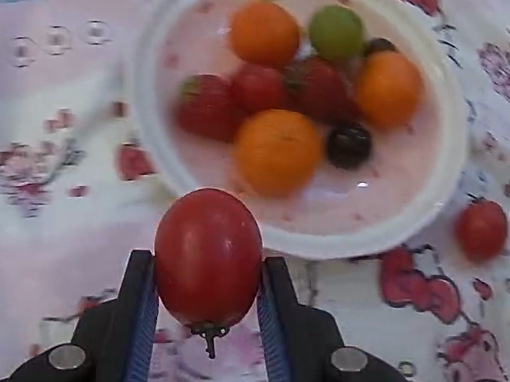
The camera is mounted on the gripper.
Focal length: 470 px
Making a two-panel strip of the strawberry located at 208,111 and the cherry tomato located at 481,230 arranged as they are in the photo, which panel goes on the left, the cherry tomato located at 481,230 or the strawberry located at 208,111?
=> the strawberry
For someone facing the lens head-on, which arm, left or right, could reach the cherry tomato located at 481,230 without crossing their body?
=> left
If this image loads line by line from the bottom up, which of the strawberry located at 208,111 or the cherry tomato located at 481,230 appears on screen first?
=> the cherry tomato
